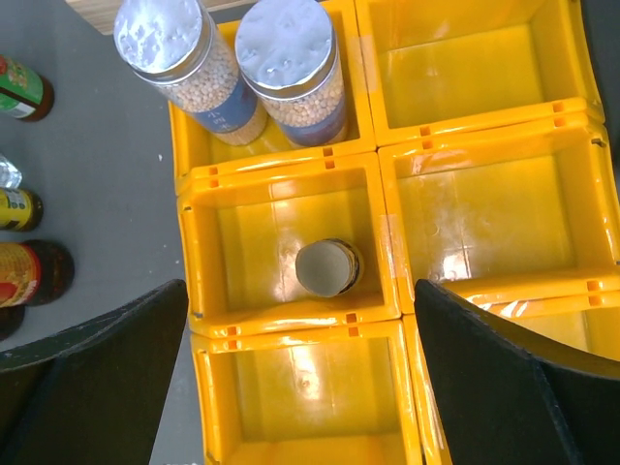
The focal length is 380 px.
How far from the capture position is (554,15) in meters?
0.297

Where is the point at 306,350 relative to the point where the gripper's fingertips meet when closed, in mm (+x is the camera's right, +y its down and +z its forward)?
(1, 84, 196)

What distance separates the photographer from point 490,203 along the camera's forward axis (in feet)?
1.078

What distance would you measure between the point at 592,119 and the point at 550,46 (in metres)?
0.086

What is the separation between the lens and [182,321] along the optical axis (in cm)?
14.1

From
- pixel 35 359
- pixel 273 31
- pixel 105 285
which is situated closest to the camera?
pixel 35 359

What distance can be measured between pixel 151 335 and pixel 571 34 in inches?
13.96

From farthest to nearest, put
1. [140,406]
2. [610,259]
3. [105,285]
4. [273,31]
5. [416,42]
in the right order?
[105,285]
[416,42]
[610,259]
[273,31]
[140,406]

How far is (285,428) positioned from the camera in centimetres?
34.3

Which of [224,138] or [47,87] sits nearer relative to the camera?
[224,138]

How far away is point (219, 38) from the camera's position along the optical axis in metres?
0.239

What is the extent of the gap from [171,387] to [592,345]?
37.4 centimetres

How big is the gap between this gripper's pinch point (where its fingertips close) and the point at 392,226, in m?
0.135

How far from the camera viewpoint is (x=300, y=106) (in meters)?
0.234

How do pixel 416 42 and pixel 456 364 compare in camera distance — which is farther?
pixel 416 42

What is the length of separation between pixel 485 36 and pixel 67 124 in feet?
1.392

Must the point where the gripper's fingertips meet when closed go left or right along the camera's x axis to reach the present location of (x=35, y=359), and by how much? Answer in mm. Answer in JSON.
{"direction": "left", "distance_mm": 49}

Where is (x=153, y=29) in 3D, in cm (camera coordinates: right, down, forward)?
(-9.2, -12.1, 22.0)

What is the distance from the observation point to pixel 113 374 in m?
0.091

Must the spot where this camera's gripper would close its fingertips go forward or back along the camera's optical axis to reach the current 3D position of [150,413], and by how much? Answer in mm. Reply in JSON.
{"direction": "back", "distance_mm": 36}

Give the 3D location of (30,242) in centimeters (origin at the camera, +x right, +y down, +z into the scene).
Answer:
(-26.9, 0.7, 36.1)

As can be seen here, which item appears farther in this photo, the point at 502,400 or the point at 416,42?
the point at 416,42

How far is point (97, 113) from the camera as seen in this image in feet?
1.290

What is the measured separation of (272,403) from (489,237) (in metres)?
0.244

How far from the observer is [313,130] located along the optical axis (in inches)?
10.83

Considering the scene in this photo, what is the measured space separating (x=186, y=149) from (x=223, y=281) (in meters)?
0.122

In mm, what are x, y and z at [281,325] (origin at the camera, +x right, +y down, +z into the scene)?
(-21, 64, 274)
